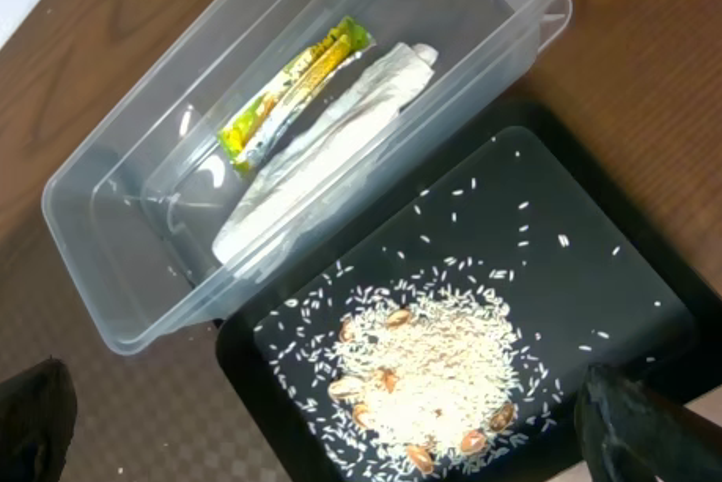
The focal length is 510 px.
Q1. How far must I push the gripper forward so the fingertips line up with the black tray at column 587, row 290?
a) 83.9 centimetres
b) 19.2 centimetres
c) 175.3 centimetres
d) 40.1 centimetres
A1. b

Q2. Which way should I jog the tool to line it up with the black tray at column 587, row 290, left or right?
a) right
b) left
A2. a

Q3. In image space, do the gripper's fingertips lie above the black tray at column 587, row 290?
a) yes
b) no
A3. b

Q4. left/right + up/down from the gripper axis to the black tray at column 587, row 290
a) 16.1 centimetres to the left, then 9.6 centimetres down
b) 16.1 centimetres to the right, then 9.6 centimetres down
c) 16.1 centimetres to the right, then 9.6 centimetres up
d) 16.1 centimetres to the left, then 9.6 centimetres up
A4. b

